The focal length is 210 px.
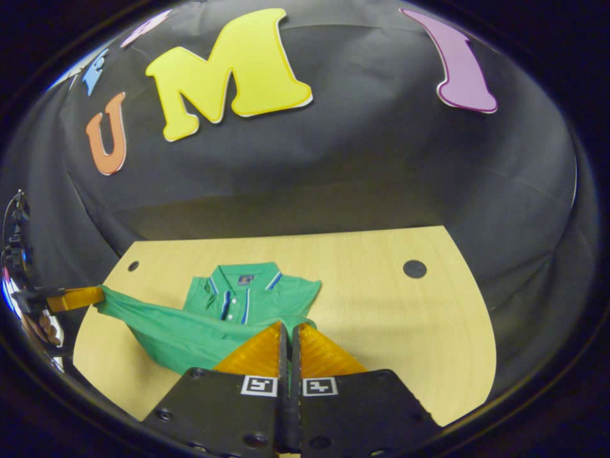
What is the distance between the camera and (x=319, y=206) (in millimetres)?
454

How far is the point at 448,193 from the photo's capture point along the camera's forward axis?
0.379 m

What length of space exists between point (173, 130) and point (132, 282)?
1.775ft

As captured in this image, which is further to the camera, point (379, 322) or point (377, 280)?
point (377, 280)

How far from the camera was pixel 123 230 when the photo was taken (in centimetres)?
62.2

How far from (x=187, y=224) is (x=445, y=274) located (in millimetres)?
706

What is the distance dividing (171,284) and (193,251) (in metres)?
0.146

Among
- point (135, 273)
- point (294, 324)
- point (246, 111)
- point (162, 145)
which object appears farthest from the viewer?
point (135, 273)

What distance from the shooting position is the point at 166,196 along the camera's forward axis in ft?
1.497

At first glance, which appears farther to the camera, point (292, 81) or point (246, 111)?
point (246, 111)

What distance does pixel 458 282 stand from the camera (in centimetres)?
33.7

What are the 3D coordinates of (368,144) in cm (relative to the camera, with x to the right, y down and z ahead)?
(11.6, -17.2, 32.4)

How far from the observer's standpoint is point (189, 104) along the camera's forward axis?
290mm

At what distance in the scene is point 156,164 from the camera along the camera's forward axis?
15.39 inches

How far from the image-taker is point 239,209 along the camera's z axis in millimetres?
476

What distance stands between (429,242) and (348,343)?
351mm

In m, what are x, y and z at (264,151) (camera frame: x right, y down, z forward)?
(-0.075, -0.170, 0.358)
